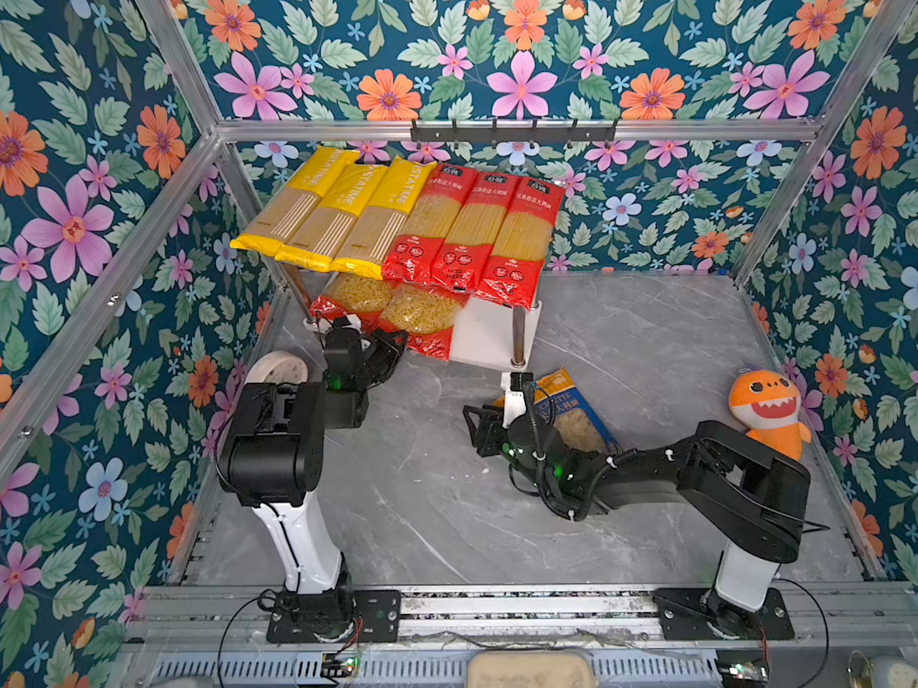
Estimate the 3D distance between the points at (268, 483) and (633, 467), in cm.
41.8
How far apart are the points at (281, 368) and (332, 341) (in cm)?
21.7
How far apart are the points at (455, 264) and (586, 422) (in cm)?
42.8
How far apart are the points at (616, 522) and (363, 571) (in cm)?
44.5
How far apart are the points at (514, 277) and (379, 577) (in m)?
0.550
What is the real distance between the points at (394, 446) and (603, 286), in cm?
63.8
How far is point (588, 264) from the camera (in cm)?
125.1
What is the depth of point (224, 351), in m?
1.040
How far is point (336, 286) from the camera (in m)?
1.054
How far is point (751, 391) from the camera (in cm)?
91.6
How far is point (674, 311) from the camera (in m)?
1.161
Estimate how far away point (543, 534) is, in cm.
84.0
